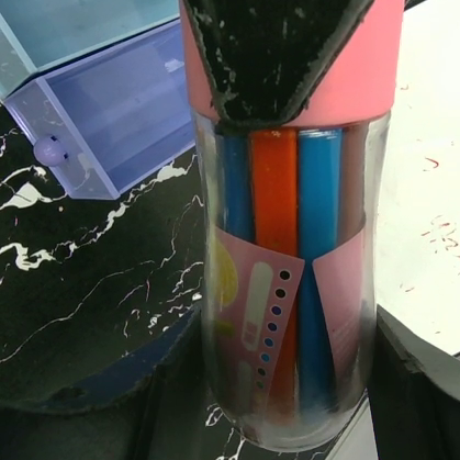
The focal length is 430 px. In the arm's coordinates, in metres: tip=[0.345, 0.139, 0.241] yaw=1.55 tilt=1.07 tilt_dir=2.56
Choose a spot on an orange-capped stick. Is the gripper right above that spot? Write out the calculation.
Orange-capped stick: pixel (273, 148)
Going straight down, the gripper lands at: (75, 276)
Offset right in the picture ≈ -0.049 m (measured in the arm's xy plane; from this camera angle, the point appears right of the landing spot)
Offset up in the picture ≈ 0.041 m
Picture right, in the arm's axes = (cos(yaw), sin(yaw)) = (cos(1.55), sin(1.55)) = (0.021, 1.000)
Picture up, in the arm's axes = (-sin(yaw), cos(yaw)) = (-1.000, 0.021)
Move = offset right × picture right + offset up × picture up = -0.049 × (0.021, 1.000) + 0.041 × (-1.000, 0.021) = (-0.042, -0.048) m
Target = tip + move = (0.345, 0.139) + (-0.042, -0.048) = (0.303, 0.091) m
Length of the move = √((-0.042)² + (-0.048)²) = 0.064 m
Lined up (within 0.02 m)? 0.064 ≥ 0.02, so no
